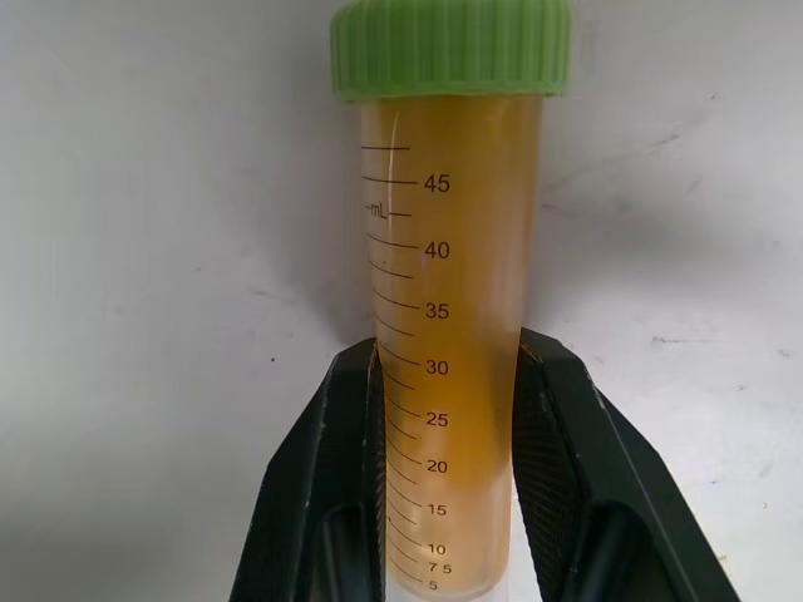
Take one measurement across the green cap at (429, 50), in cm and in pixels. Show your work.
True size ≈ 3.1 cm
Edges: (331, 50), (569, 50)
Apparent size = 569 − 331 = 238 px
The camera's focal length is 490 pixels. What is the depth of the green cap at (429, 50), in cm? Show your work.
Distance = focal length × true size / apparent size = 490 × 3.1 / 238 = 6.4 cm
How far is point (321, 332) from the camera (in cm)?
10.8
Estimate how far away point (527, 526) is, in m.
0.083
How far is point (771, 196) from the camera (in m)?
0.085
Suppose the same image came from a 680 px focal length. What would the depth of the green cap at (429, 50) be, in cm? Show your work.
Distance = focal length × true size / apparent size = 680 × 3.1 / 238 = 8.9 cm
